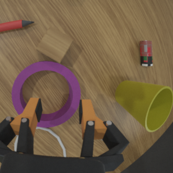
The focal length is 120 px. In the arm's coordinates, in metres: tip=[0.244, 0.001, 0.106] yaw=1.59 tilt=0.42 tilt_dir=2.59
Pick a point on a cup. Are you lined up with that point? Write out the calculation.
Cup: pixel (142, 101)
Spot straight below the gripper: (53, 88)
Gap right in the image ≈ 0.109 m
Gap up in the image ≈ -0.003 m
Image right, in the arm's axes = (cos(yaw), sin(yaw)) = (cos(1.59), sin(1.59)) = (-0.019, 1.000)
Image up, in the arm's axes = (-sin(yaw), cos(yaw)) = (-1.000, -0.019)
Move = gap right · image right + gap up · image up = 0.109 · (-0.019, 1.000) + (-0.003) · (-1.000, -0.019) = (0.001, 0.109) m
Goal = tip + move = (0.244, 0.001) + (0.001, 0.109) = (0.245, 0.110) m
Length of the move = √(0.001² + 0.109²) = 0.109 m
Lined up (within 0.02 m)? 0.109 ≥ 0.02, so no
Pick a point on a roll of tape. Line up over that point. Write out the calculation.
Roll of tape: pixel (62, 112)
Spot straight below the gripper: (53, 88)
Gap right in the image ≈ 0.011 m
Gap up in the image ≈ -0.036 m
Image right, in the arm's axes = (cos(yaw), sin(yaw)) = (cos(1.59), sin(1.59)) = (-0.019, 1.000)
Image up, in the arm's axes = (-sin(yaw), cos(yaw)) = (-1.000, -0.019)
Move = gap right · image right + gap up · image up = 0.011 · (-0.019, 1.000) + (-0.036) · (-1.000, -0.019) = (0.036, 0.012) m
Goal = tip + move = (0.244, 0.001) + (0.036, 0.012) = (0.280, 0.013) m
Length of the move = √(0.036² + 0.012²) = 0.038 m
Lined up before the move (within 0.02 m)? 0.038 ≥ 0.02, so no
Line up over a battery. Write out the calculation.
Battery: pixel (146, 53)
Spot straight below the gripper: (53, 88)
Gap right in the image ≈ 0.169 m
Gap up in the image ≈ 0.067 m
Image right, in the arm's axes = (cos(yaw), sin(yaw)) = (cos(1.59), sin(1.59)) = (-0.019, 1.000)
Image up, in the arm's axes = (-sin(yaw), cos(yaw)) = (-1.000, -0.019)
Move = gap right · image right + gap up · image up = 0.169 · (-0.019, 1.000) + 0.067 · (-1.000, -0.019) = (-0.070, 0.168) m
Goal = tip + move = (0.244, 0.001) + (-0.070, 0.168) = (0.174, 0.169) m
Length of the move = √((-0.070)² + 0.168²) = 0.182 m
Lined up before the move (within 0.02 m)? 0.182 ≥ 0.02, so no
